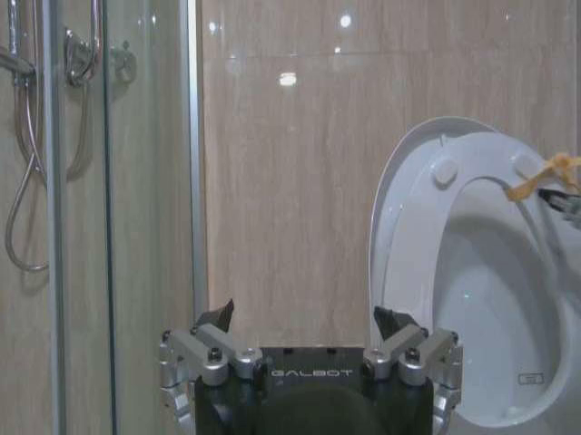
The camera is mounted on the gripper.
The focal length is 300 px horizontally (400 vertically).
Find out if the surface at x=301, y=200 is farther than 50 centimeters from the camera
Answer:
Yes
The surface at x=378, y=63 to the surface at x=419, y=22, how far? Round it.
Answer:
15 centimeters
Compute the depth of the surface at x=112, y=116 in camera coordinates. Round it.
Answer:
51 centimeters
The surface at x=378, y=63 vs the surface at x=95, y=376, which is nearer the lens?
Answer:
The surface at x=95, y=376
